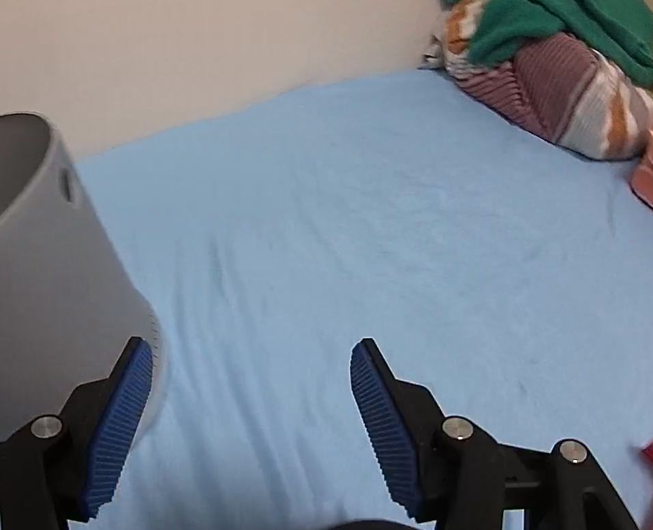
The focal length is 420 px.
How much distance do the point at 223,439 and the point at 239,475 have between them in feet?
0.14

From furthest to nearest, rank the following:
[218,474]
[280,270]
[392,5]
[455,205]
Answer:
[392,5] > [455,205] > [280,270] > [218,474]

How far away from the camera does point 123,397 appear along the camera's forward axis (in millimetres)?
90

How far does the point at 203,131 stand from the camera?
0.78 metres

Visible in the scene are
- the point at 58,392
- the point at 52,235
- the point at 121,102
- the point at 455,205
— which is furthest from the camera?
the point at 121,102

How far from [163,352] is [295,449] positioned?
7.16 inches

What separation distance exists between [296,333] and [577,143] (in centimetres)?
69.0

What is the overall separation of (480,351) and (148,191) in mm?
561

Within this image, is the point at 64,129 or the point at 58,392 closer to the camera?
the point at 58,392

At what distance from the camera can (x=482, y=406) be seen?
41.1 centimetres

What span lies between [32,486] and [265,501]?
34.2 centimetres

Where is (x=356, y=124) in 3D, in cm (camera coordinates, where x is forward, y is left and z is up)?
(79.1, -6.5, 27.3)

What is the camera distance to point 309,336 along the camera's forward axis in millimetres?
471

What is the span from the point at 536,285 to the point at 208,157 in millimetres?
580

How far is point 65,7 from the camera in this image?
0.54 meters

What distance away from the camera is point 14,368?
0.23 metres

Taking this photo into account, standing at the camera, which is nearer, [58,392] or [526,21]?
[58,392]

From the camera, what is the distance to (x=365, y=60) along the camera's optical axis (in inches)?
37.04

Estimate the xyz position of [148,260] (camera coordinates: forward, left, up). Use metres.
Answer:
(0.545, 0.246, 0.005)

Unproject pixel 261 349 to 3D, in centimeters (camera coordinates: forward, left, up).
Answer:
(45.6, 7.1, -9.4)

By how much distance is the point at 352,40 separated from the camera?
88.7 centimetres

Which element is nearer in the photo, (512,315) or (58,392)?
(58,392)

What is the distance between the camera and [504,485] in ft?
0.22
